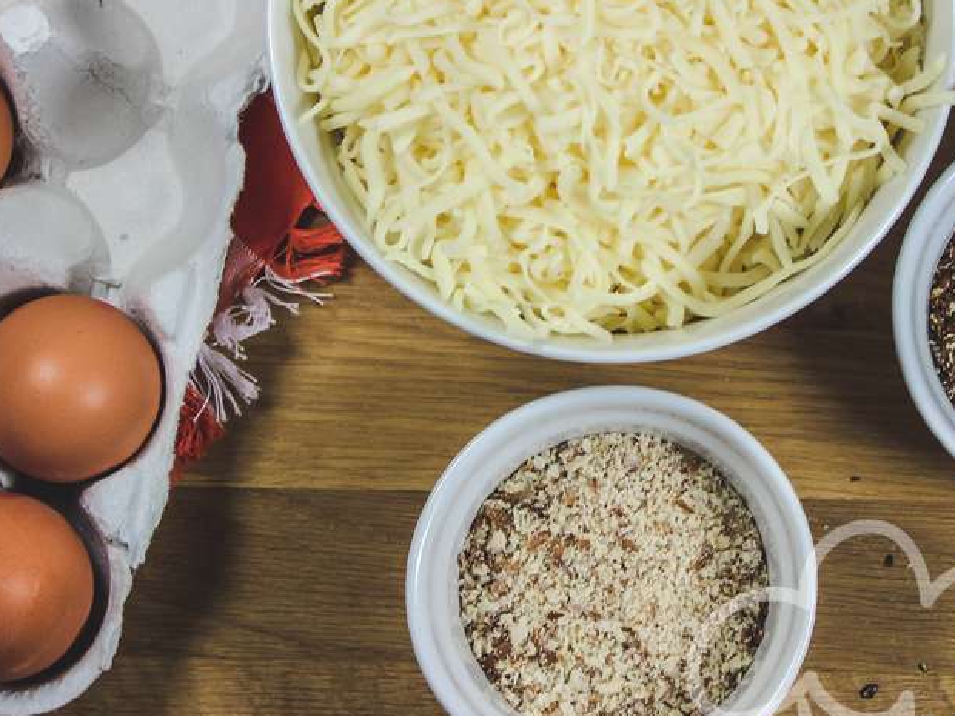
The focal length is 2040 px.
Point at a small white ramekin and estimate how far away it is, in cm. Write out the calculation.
Position in the image: (465, 669)
Edges: (416, 653), (804, 521)
Span in the image = sqrt((804 - 416)^2 + (653 - 521)^2) = 410 px
Actual span: about 10.0 cm
Distance from the camera = focal length * actual span / span in the image = 2040 * 10.0 / 410 = 49.8 cm
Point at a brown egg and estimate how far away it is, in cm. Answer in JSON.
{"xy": [67, 388], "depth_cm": 47.6}
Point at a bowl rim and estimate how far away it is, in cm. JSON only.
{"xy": [618, 342], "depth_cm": 47.2}
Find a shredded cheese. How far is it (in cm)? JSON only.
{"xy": [609, 37], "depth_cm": 44.9}
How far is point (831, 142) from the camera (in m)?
0.46
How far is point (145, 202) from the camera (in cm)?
50.8
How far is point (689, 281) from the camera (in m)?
0.47
